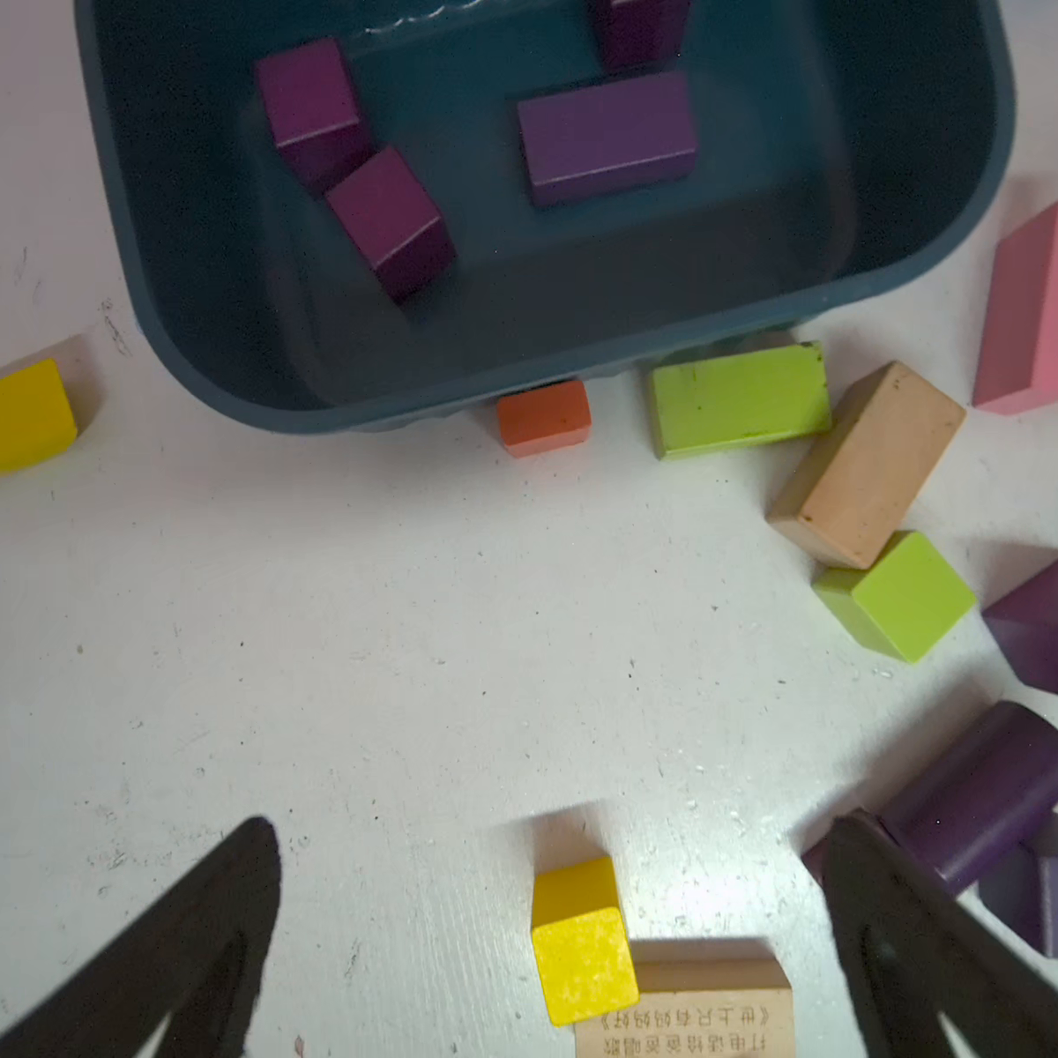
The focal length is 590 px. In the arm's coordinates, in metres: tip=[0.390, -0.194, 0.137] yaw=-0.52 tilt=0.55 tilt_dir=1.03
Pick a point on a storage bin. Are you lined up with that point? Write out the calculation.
Storage bin: pixel (177, 275)
Where the gripper would land: (546, 698)
Error right in the picture ≈ -0.106 m
Error up in the picture ≈ 0.123 m
Picture right, in the arm's axes = (cos(yaw), sin(yaw)) = (cos(-0.52), sin(-0.52)) = (0.868, -0.497)
Picture up, in the arm's axes = (-sin(yaw), cos(yaw)) = (0.497, 0.868)
Move = error right × picture right + error up × picture up = -0.106 × (0.868, -0.497) + 0.123 × (0.497, 0.868) = (-0.031, 0.159) m
Goal = tip + move = (0.390, -0.194) + (-0.031, 0.159) = (0.359, -0.035) m
Length of the move = √((-0.031)² + 0.159²) = 0.162 m
Lined up (within 0.02 m)? 0.162 ≥ 0.02, so no
